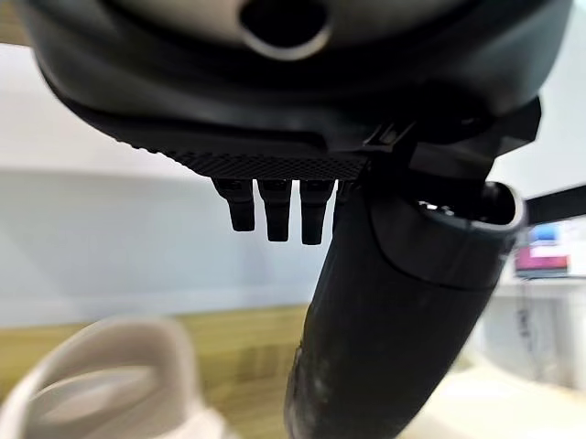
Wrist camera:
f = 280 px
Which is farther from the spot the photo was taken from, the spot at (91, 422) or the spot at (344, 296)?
the spot at (91, 422)

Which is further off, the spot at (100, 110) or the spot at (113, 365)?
the spot at (113, 365)

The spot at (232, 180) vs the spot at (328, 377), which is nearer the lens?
the spot at (328, 377)

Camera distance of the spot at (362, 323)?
roughly 64 mm

